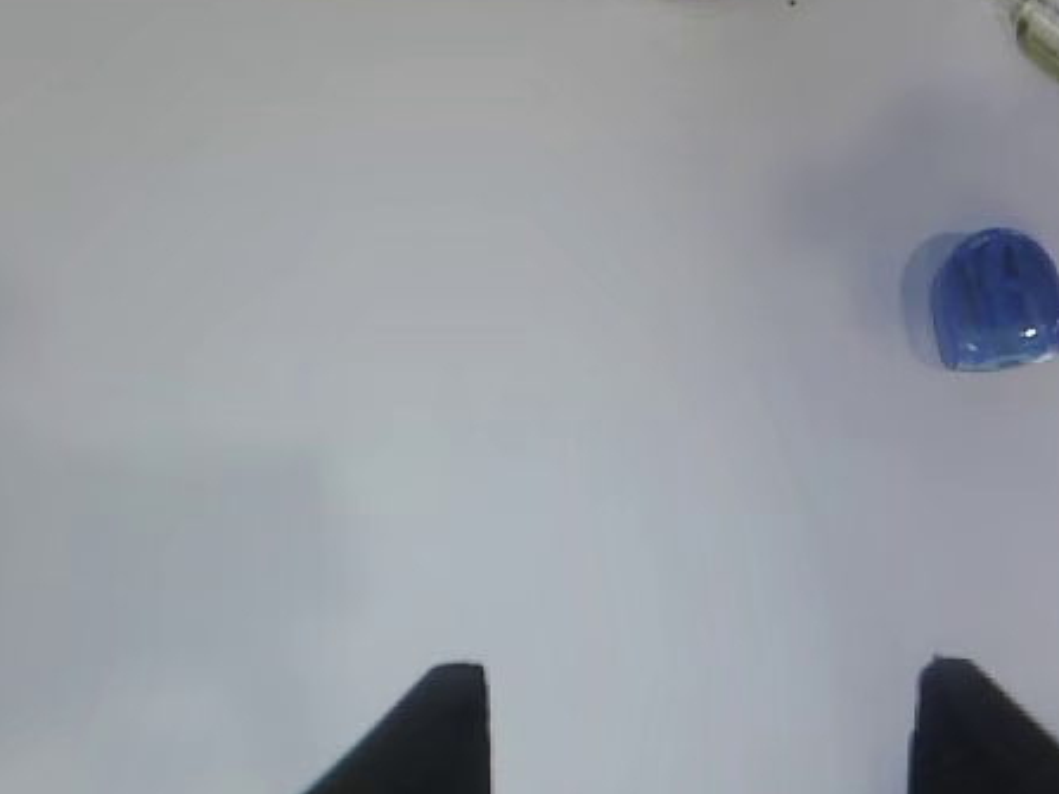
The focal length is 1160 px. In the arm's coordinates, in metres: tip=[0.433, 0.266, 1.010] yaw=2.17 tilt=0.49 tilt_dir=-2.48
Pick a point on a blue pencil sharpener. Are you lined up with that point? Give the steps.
Blue pencil sharpener: at (996, 297)
Going straight down, the gripper lands at: (713, 634)
Error right in the picture ~ 0.081 m
Error up in the picture ~ 0.099 m
Picture right, in the arm's axes = (cos(yaw), sin(yaw)) = (cos(2.17), sin(2.17)) = (-0.564, 0.826)
Picture up, in the arm's axes = (-sin(yaw), cos(yaw)) = (-0.826, -0.564)
Move = error right * picture right + error up * picture up = 0.081 * (-0.564, 0.826) + 0.099 * (-0.826, -0.564) = (-0.127, 0.011) m
Target = tip + move = (0.433, 0.266) + (-0.127, 0.011) = (0.306, 0.277) m
Length of the move = sqrt((-0.127)**2 + 0.011**2) = 0.127 m
Lined up (within 0.02 m)? 0.127 >= 0.02, so no
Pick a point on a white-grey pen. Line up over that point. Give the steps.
White-grey pen: at (1048, 36)
Going straight down, the gripper lands at: (713, 634)
Error right in the picture ~ 0.101 m
Error up in the picture ~ 0.183 m
Picture right, in the arm's axes = (cos(yaw), sin(yaw)) = (cos(2.17), sin(2.17)) = (-0.564, 0.826)
Picture up, in the arm's axes = (-sin(yaw), cos(yaw)) = (-0.826, -0.564)
Move = error right * picture right + error up * picture up = 0.101 * (-0.564, 0.826) + 0.183 * (-0.826, -0.564) = (-0.208, -0.020) m
Target = tip + move = (0.433, 0.266) + (-0.208, -0.020) = (0.225, 0.246) m
Length of the move = sqrt((-0.208)**2 + (-0.020)**2) = 0.209 m
Already lined up (within 0.02 m)? 0.209 >= 0.02, so no
